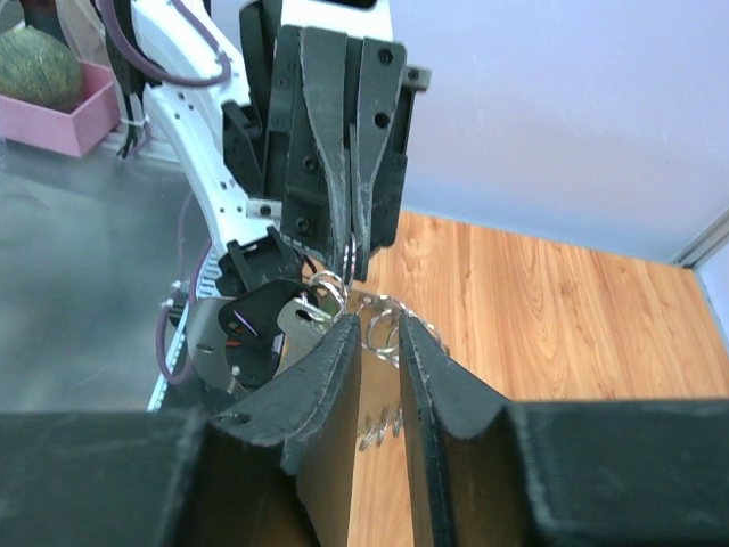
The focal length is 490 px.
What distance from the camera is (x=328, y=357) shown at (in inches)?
4.28

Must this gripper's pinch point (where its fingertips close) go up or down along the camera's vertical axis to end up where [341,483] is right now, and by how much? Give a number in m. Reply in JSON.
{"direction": "down", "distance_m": 0.024}

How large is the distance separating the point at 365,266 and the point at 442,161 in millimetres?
658

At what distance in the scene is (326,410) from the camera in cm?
8.0

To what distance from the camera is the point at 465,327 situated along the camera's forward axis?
70.4cm

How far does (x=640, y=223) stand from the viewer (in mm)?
867

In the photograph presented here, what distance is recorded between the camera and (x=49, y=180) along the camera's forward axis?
71.7 centimetres

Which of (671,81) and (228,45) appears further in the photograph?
(671,81)

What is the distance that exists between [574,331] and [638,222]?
0.920ft

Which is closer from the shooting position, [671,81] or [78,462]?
[78,462]

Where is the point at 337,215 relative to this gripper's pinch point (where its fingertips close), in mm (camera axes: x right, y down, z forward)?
(-10, -39, 38)

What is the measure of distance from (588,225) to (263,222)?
0.625m

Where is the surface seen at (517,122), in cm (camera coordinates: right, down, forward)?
(23.5, -23.1, 73.5)

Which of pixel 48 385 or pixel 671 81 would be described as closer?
pixel 48 385

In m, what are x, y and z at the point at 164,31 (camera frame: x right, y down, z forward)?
(-0.175, -0.213, 0.432)

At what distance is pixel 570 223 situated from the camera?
881mm

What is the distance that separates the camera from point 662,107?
2.274 feet

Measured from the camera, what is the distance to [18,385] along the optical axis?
0.542 m

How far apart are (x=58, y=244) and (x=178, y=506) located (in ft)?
2.425

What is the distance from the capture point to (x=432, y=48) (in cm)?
66.4

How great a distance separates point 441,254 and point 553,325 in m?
0.203

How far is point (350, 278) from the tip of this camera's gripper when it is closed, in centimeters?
3.4

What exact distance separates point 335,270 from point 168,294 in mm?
521

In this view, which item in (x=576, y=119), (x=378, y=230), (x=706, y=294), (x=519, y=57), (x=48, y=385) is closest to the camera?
(x=378, y=230)

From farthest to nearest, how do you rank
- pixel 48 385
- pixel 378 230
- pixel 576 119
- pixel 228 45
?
pixel 576 119, pixel 48 385, pixel 228 45, pixel 378 230

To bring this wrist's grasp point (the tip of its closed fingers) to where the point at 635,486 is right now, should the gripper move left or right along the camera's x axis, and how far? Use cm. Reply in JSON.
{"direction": "right", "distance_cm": 1.7}

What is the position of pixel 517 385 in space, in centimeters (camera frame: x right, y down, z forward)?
(21.0, 15.3, 66.1)
